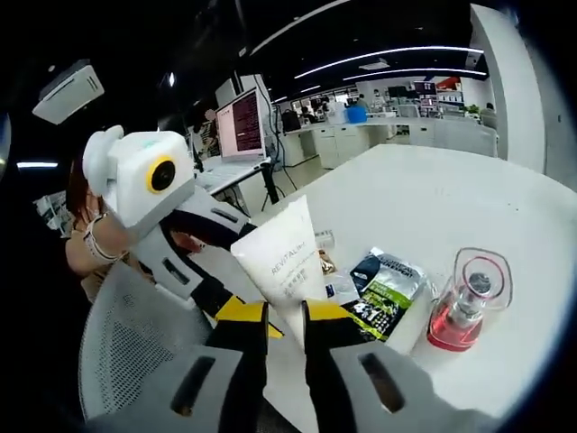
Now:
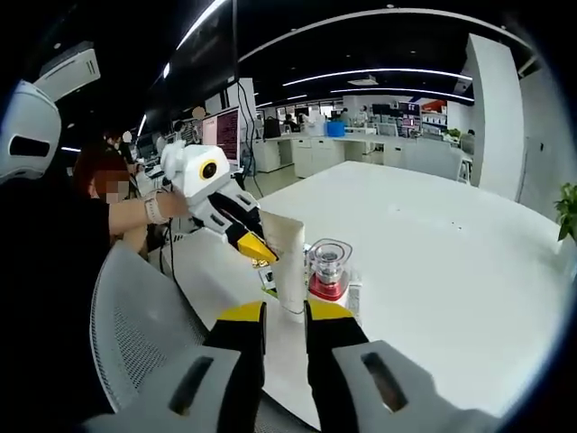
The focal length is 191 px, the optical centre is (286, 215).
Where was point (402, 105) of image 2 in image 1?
[418, 86]
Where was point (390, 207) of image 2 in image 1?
[444, 189]
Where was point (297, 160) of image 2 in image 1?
[321, 150]
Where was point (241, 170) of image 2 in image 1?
[268, 159]
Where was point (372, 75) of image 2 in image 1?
[382, 57]
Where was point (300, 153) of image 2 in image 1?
[324, 143]
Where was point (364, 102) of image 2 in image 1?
[378, 86]
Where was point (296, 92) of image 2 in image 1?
[309, 84]
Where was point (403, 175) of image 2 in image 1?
[442, 154]
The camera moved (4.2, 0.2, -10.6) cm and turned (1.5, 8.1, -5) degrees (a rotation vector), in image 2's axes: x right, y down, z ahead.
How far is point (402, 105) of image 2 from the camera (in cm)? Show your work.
Match in image 1: (418, 86)
Lens distortion: too large to triangulate
Estimated depth ≈ 347.6 cm
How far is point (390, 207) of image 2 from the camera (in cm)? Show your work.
Match in image 1: (444, 189)
Lens distortion: too large to triangulate
Estimated depth ≈ 56.1 cm
